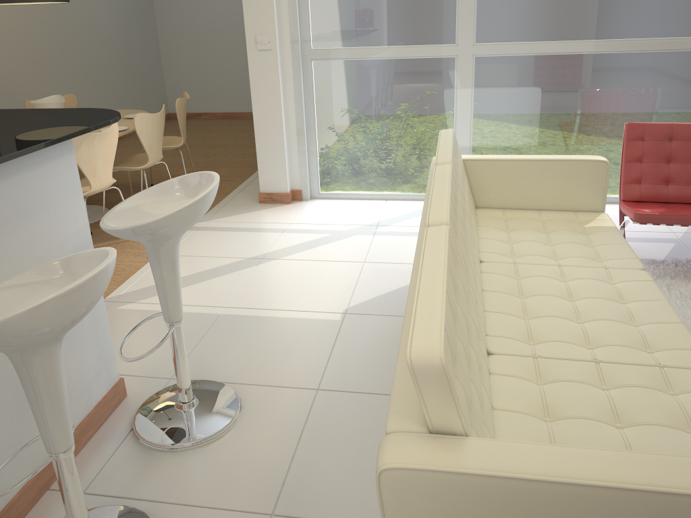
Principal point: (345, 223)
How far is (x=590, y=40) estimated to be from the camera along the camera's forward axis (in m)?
4.47

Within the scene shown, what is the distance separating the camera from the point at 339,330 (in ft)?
10.2

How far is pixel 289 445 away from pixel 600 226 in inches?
77.7

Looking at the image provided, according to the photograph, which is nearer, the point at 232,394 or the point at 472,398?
the point at 472,398

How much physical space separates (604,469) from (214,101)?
29.4 feet

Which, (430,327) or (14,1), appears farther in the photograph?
(14,1)

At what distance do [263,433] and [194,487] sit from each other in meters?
0.35

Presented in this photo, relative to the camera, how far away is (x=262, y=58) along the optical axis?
479 cm

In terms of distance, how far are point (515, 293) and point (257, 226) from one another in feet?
8.55

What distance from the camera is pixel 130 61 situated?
8417mm

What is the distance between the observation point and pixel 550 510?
1137 mm

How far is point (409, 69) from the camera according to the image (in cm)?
477

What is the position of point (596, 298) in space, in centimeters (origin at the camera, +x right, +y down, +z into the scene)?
(101, 30, 241)

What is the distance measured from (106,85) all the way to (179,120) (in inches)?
126

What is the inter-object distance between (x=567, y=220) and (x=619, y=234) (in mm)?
302

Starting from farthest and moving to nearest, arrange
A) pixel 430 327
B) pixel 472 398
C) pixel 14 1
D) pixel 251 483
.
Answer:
pixel 14 1
pixel 251 483
pixel 472 398
pixel 430 327

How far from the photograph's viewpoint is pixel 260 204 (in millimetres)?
5203

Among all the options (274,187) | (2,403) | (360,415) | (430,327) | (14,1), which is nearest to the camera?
(430,327)

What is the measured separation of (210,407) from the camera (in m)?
2.48

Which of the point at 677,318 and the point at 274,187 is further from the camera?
the point at 274,187

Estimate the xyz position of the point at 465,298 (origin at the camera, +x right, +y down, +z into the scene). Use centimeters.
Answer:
(36, 22, 179)

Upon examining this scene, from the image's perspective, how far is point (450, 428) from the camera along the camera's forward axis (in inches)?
48.9

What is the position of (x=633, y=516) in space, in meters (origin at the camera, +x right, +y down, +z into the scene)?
(0.53, 0.54, 1.11)
